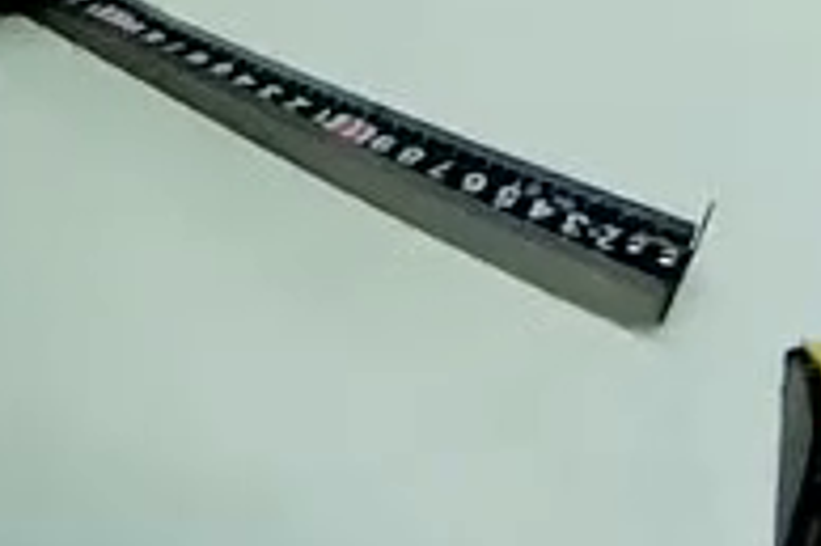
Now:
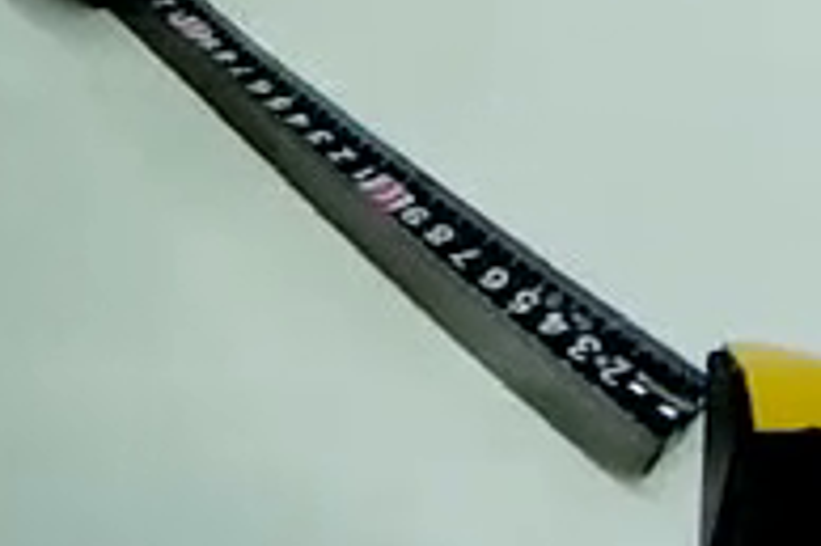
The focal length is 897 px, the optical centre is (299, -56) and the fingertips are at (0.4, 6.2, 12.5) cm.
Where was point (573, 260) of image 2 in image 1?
[545, 158]
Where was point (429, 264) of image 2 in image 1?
[405, 182]
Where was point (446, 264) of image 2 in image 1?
[424, 178]
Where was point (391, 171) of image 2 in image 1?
[347, 110]
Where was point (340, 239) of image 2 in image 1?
[309, 179]
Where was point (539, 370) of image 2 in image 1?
[529, 250]
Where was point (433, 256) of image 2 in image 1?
[409, 173]
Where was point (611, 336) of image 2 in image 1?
[595, 209]
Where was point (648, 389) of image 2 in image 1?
[643, 245]
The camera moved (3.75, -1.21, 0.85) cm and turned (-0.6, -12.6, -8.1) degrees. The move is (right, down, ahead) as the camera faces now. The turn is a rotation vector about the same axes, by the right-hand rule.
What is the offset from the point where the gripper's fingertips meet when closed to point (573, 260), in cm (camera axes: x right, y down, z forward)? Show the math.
In image 1: (545, 158)
Lens distortion: too large to triangulate
Depth ~ 22.8 cm
Right of the camera ~ 7.5 cm
Down from the camera ~ 8.7 cm
Offset = (right, down, depth) - fingertips = (7.5, 8.7, 22.8) - (0.4, 6.2, 12.5) = (7.1, 2.5, 10.3) cm
Between the fingers? no
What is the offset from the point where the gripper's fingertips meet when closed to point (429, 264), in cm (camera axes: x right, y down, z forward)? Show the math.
In image 1: (405, 182)
Lens distortion: noticeable, but triangulation still works here
Corrected for the turn = (405, 182) rotated by (0.6, 12.6, 8.1) degrees = (576, 211)
Disparity in x = 576 - 429 = 147 px
Pixels from centre = 576 - 299 = 277 px
Depth = (focal length * move right - pixels from centre * move ahead) / disparity = (897 * 3.75 - 277 * 0.85) / 147 = (3363.75 - 235.45) / 147 = 3128.3 / 147 = 21.3 cm
Right of the camera ~ 3.2 cm
Down from the camera ~ 8.0 cm
Offset = (right, down, depth) - fingertips = (3.2, 8.0, 21.3) - (0.4, 6.2, 12.5) = (2.8, 1.8, 8.8) cm
Between the fingers? no
